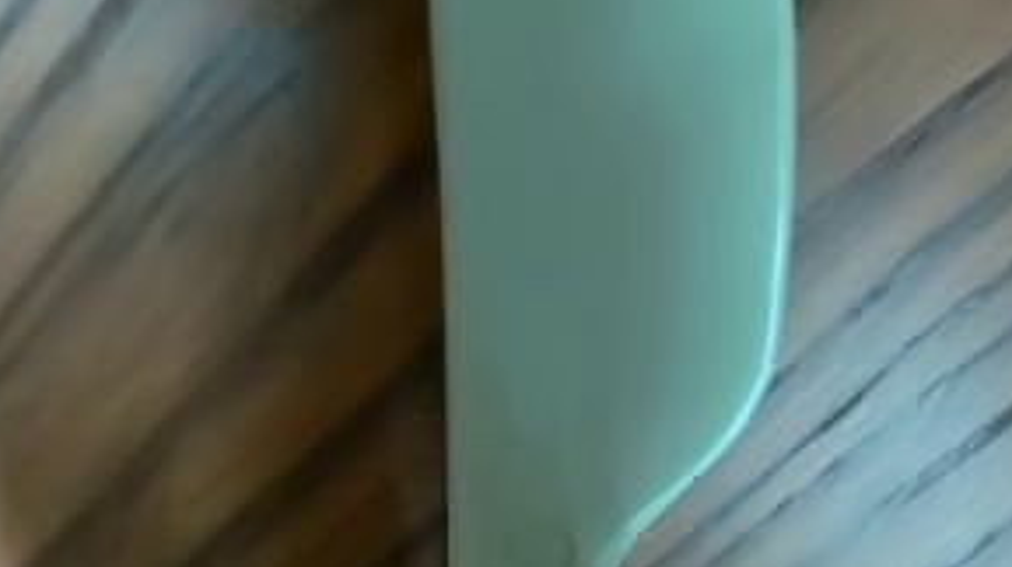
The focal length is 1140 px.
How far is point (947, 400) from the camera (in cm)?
8.3
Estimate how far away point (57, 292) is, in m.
0.077
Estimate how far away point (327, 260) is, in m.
0.077
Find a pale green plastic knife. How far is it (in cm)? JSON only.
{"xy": [590, 218], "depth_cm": 7.5}
